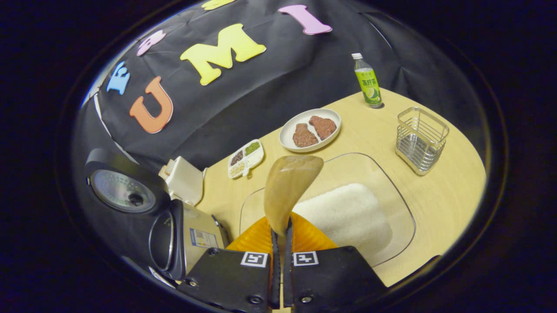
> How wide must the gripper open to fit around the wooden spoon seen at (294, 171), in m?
0.026 metres
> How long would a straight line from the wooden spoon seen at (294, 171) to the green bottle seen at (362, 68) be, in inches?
16.7 inches
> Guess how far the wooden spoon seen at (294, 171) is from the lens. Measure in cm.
8.2 centimetres
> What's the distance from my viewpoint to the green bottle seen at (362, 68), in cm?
26.2 centimetres
